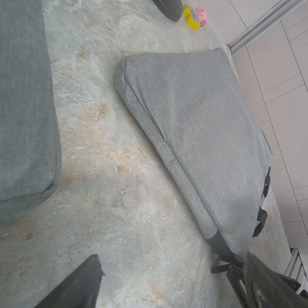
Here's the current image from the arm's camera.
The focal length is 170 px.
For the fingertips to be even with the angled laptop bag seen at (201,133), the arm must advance 18.4 cm.
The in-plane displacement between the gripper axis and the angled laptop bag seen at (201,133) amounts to 3.9 cm to the right and 0.4 cm up.
